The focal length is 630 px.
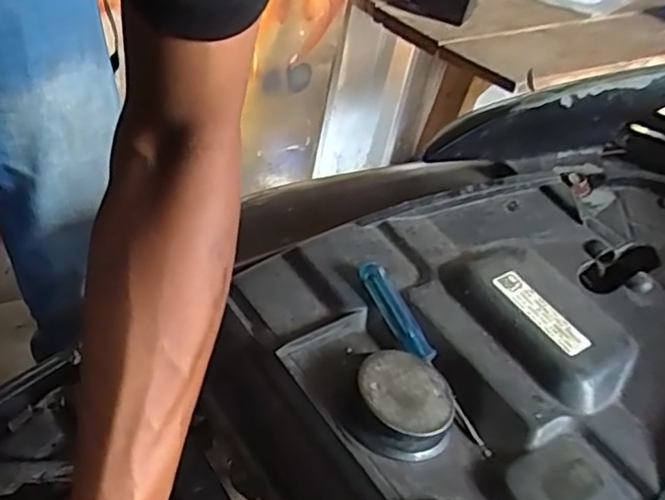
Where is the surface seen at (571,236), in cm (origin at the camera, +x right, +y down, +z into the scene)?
(15.6, -0.8, 48.5)

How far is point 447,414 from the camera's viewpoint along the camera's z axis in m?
0.37

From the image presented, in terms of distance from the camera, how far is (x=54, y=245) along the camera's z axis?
0.61 m

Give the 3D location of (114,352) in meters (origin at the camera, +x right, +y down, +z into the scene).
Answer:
(-0.109, 0.052, 0.297)

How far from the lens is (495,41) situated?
4.486ft

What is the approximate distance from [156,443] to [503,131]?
35.3 centimetres

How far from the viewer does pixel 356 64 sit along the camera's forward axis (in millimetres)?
1613

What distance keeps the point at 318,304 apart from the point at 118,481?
178 mm

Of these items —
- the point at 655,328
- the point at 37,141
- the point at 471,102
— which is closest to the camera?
the point at 655,328

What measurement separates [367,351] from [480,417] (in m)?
0.07

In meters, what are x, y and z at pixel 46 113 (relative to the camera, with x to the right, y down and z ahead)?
(-0.257, -0.124, 0.531)

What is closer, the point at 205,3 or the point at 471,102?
the point at 205,3

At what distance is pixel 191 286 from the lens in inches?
12.17

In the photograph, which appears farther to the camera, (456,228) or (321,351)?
(456,228)

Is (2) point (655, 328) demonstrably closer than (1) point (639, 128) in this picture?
Yes

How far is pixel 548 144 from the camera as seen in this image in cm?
53.0

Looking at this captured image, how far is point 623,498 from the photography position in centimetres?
37.7

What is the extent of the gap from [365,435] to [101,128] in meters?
0.41

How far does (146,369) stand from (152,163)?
0.343ft

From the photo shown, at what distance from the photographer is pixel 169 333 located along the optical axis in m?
0.30

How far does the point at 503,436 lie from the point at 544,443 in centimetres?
2.3

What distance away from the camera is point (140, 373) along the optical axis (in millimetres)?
296

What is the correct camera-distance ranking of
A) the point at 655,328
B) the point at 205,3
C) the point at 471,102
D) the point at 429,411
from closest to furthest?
the point at 205,3, the point at 429,411, the point at 655,328, the point at 471,102
